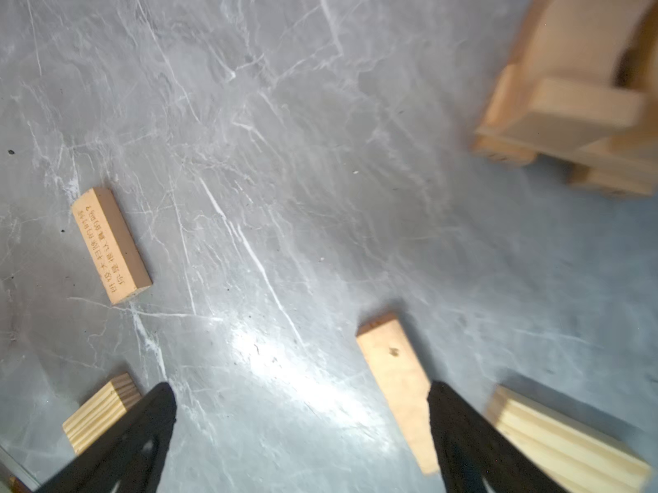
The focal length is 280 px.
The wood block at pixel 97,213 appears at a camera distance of 19 centimeters.
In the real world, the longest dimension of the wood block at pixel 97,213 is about 8 centimeters.
